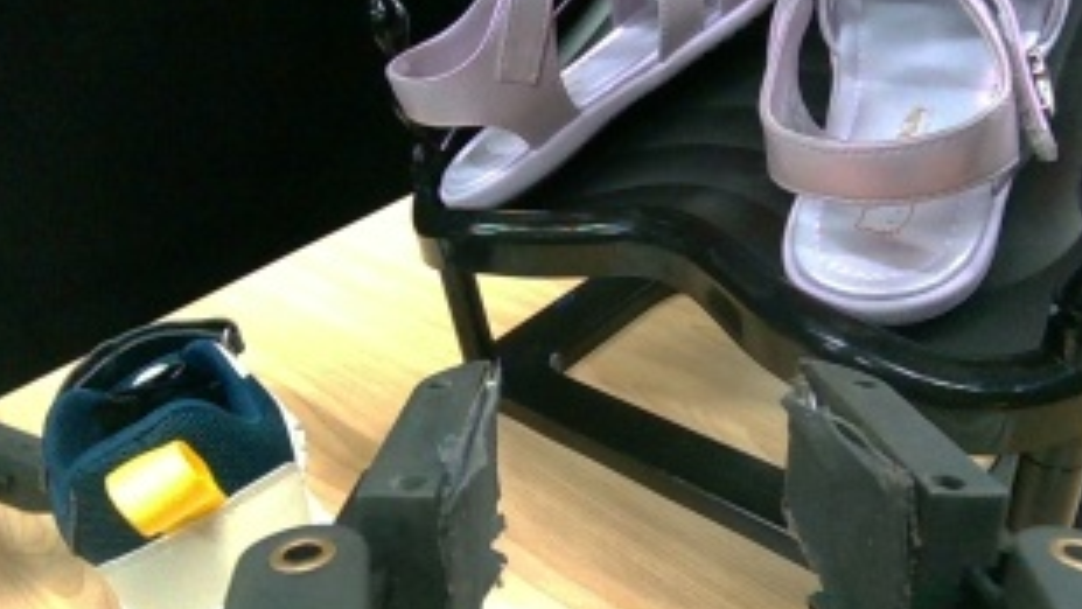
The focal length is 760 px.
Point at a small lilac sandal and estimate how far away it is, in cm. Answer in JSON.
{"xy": [940, 26], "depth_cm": 22.7}
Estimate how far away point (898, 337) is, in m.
0.188
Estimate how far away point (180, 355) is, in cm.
25.1
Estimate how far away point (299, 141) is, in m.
1.156
